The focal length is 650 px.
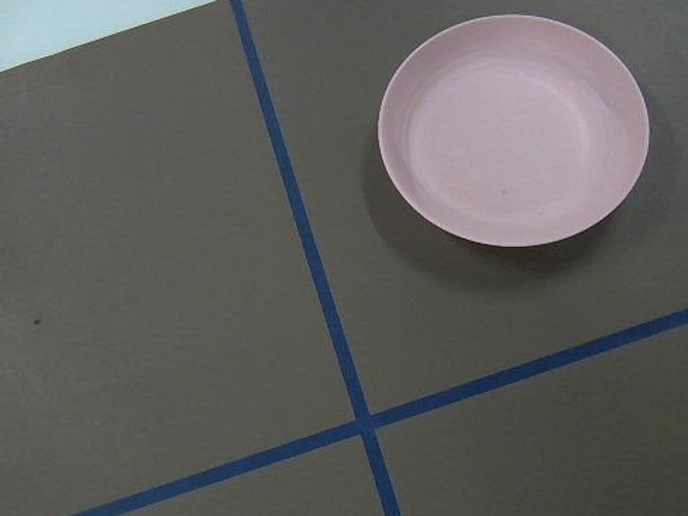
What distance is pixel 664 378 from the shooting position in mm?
442

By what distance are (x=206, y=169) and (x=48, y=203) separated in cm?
13.5

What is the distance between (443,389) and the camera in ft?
1.508

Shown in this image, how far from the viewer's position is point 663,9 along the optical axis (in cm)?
54.4

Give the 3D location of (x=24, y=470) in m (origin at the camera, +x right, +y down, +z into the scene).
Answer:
(-0.231, 0.154, 0.479)

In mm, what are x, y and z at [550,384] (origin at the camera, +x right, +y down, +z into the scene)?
(144, 88, 451)

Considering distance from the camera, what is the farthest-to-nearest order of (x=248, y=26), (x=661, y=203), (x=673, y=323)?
1. (x=248, y=26)
2. (x=661, y=203)
3. (x=673, y=323)

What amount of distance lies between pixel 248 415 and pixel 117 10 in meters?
0.412

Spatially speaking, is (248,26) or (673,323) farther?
(248,26)

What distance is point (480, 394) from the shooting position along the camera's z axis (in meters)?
0.455

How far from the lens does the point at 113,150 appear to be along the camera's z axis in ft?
1.854

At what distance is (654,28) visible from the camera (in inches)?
21.19

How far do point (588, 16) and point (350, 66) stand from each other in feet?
0.678

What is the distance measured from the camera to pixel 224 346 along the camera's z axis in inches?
19.36

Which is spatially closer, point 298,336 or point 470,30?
point 298,336

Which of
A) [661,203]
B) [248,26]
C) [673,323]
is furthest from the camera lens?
[248,26]

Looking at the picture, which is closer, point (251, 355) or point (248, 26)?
point (251, 355)

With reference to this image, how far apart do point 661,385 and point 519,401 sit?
3.84 inches

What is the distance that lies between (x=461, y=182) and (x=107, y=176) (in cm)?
29.3

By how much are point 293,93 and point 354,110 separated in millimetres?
56

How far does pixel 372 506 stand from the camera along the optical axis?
1.441ft

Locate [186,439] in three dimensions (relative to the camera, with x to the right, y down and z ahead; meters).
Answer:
(-0.112, 0.130, 0.471)

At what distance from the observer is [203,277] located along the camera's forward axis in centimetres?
51.3
